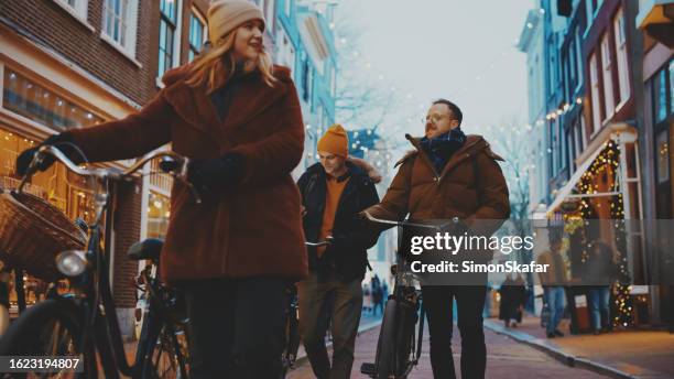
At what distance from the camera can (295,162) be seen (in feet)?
10.9

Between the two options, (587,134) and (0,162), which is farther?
(587,134)

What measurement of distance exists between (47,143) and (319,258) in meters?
2.94

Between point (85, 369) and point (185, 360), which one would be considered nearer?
point (85, 369)

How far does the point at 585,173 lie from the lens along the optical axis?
20000 mm

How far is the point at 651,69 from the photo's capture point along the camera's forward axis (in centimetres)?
1656

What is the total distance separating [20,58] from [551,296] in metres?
10.1

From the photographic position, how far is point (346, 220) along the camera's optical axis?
6047 mm

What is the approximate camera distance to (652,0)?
13.5 metres

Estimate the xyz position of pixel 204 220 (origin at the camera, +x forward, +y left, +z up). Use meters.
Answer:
(3.30, 0.51, -0.12)

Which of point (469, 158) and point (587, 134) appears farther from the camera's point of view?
point (587, 134)

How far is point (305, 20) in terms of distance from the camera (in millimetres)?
34906

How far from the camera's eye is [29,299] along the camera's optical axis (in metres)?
9.56

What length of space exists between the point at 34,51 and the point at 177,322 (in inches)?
273

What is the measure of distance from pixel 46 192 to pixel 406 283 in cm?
622

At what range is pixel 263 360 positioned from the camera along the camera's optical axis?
3252 mm

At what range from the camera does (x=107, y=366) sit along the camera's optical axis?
3.26 metres

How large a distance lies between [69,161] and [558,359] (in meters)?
8.89

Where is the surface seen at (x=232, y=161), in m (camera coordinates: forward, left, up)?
(3.10, 0.38, 0.10)

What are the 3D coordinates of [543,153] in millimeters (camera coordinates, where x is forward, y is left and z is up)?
(36469, -8788, 1523)

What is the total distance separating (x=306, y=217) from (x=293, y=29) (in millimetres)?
26789

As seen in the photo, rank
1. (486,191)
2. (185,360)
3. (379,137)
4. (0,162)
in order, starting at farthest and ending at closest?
(379,137) > (0,162) > (486,191) > (185,360)

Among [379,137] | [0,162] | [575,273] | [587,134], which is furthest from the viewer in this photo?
[379,137]
